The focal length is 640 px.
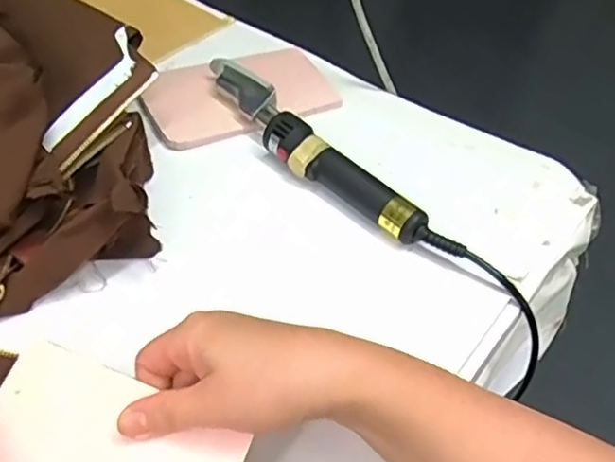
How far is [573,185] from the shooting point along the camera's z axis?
1.876 feet

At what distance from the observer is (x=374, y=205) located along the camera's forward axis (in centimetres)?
51.0

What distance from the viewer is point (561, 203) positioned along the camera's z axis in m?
0.562

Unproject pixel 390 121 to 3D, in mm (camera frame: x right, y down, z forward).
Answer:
(80, -106, 622)

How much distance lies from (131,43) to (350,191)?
0.224 m

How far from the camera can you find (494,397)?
0.333m

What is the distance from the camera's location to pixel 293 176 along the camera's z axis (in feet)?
1.808

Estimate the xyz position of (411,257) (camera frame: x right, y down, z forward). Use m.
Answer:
(0.081, 0.020, 0.502)

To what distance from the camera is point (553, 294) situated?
2.040 ft

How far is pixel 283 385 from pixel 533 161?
1.176ft

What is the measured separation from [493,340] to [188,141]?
12.03 inches

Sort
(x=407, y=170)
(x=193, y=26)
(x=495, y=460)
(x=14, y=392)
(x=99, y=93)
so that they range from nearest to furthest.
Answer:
(x=495, y=460) < (x=14, y=392) < (x=99, y=93) < (x=407, y=170) < (x=193, y=26)

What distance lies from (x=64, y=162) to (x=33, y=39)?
0.117m

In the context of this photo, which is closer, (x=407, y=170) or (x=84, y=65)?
(x=84, y=65)

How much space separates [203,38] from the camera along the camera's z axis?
28.48 inches

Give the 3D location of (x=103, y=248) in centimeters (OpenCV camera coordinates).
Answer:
(-14.2, 1.2, 44.7)

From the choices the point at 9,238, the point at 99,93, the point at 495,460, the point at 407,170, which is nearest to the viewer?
the point at 495,460

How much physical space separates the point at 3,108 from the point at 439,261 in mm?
333

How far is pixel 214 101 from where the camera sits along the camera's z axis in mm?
602

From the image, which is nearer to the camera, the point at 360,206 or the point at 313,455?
the point at 313,455

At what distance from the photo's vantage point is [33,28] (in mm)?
526

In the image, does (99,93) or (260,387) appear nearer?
(260,387)

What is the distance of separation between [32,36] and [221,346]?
340 mm
